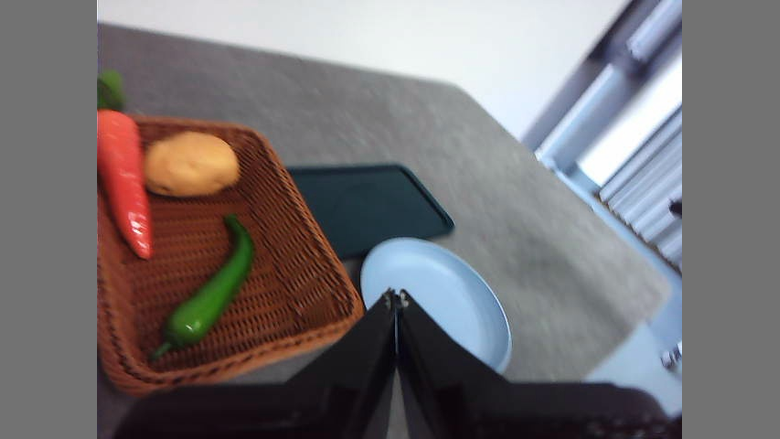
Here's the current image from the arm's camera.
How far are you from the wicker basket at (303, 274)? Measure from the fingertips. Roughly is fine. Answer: 31 centimeters
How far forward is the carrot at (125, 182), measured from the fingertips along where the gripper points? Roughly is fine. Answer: 25 centimeters
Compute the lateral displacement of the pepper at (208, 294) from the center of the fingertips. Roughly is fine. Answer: Left: 16 centimeters
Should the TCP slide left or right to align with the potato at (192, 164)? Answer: Left
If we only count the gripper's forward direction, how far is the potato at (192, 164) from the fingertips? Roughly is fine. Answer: 30 centimeters
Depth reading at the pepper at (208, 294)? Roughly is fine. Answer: 34 centimeters
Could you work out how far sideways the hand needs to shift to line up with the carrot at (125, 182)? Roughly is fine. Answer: Left: 24 centimeters
